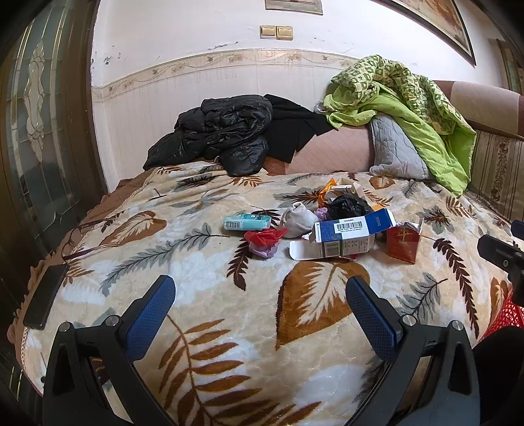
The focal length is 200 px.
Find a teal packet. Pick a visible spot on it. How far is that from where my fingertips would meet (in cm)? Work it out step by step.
Where the fingertips would meet: at (260, 271), depth ≈ 13.1 cm
Teal packet: at (247, 222), depth ≈ 33.1 cm
Ahead = object depth - fingertip depth = 33.1 - 13.1 = 20.0 cm
Right of the fingertips ≈ -2.3 cm
Down from the fingertips ≈ -2.8 cm
Straight-line distance = sqrt(ahead^2 + right^2 + down^2) = sqrt(20.0^2 + (-2.3)^2 + (-2.8)^2) = 20.3 cm
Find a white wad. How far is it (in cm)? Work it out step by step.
Location: (298, 218)
Edges: (284, 237), (307, 208)
Span in pixels = sqrt((307 - 284)^2 + (237 - 208)^2) = 37 px
Physical span ≈ 6.3 cm
Distance = focal length * physical span / span in pixels = 200 * 6.3 / 37 = 34.1 cm
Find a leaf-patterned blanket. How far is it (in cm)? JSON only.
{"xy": [210, 328], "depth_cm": 18.5}
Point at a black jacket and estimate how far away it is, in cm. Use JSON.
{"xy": [222, 131], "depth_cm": 65.7}
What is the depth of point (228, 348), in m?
0.17
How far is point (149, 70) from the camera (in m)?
0.71
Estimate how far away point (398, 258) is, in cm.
26.0
